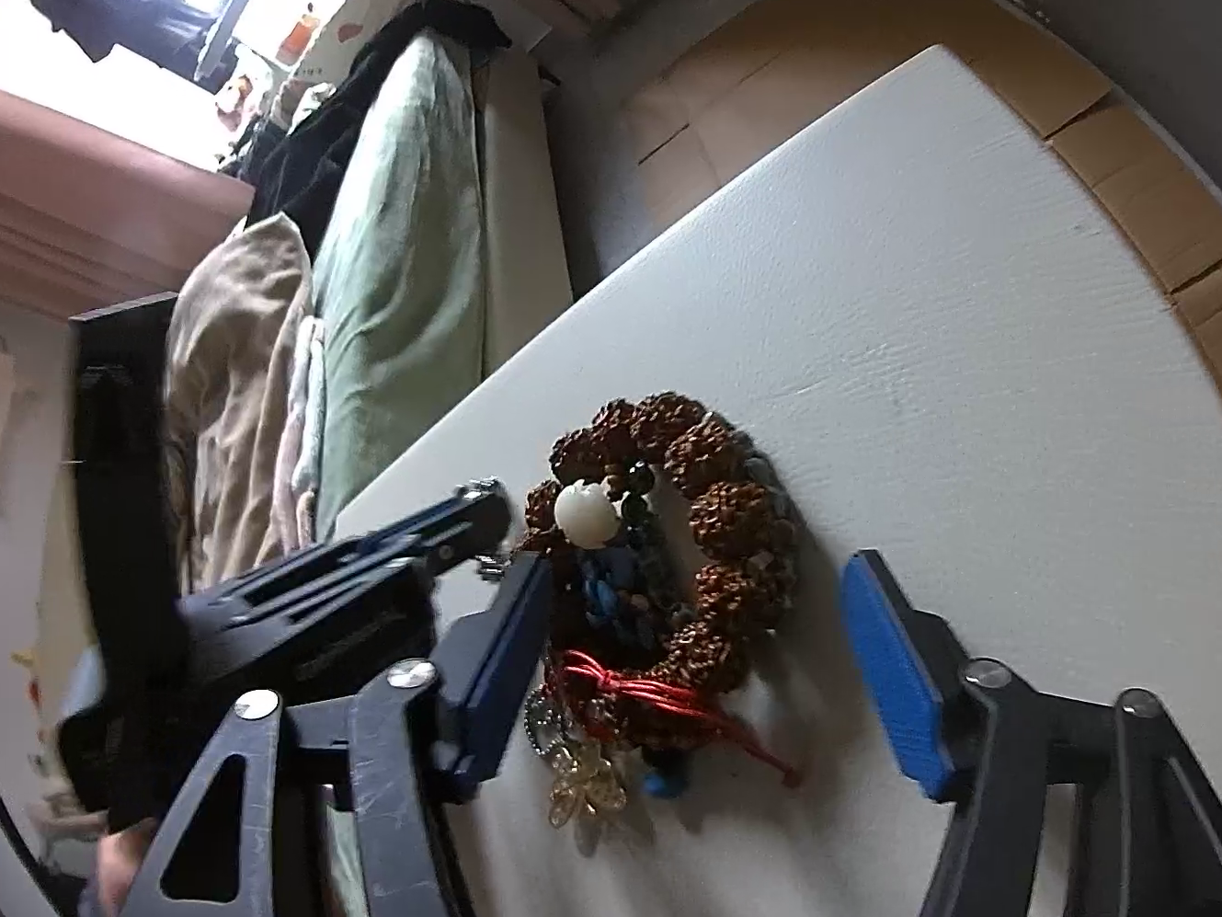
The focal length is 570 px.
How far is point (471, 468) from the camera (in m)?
0.246
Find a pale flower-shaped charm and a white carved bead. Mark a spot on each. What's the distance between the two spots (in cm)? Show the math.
Pale flower-shaped charm: at (586, 789), depth ≈ 15.6 cm
White carved bead: at (586, 513), depth ≈ 15.1 cm
Gap across the image ≈ 9.7 cm
Depth gap = 15.6 - 15.1 = 0.5 cm
Distance = √(gap across the image² + depth gap²) = √(9.7² + 0.5²) = 9.7 cm
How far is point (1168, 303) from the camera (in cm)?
9.3
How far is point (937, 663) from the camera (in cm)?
7.6
